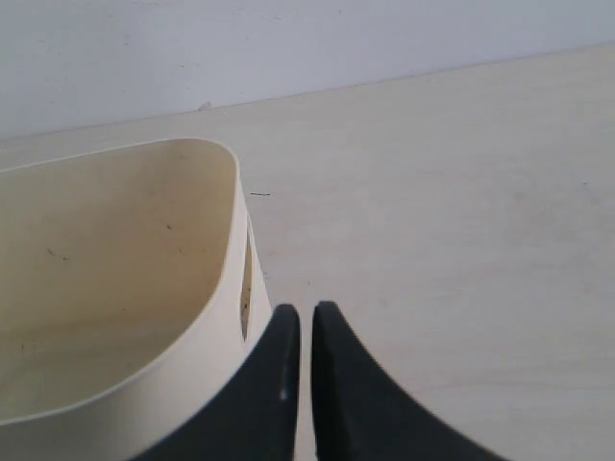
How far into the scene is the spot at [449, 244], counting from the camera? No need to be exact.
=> Around 38 centimetres.
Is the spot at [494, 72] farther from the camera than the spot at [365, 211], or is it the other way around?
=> The spot at [494, 72].
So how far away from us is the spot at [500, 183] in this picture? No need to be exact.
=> Around 43 centimetres.
